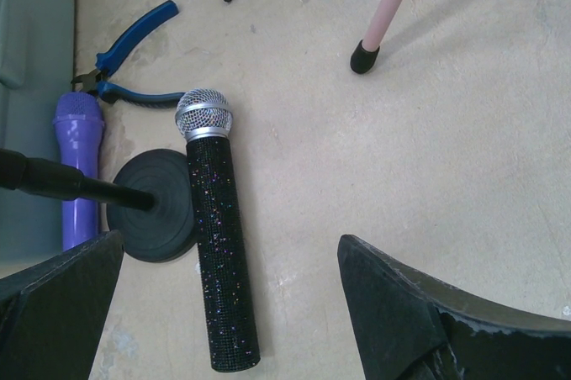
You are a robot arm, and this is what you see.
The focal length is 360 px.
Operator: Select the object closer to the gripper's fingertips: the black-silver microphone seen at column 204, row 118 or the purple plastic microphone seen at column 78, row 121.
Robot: The black-silver microphone.
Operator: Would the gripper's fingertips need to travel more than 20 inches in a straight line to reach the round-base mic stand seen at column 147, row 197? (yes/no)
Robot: No.
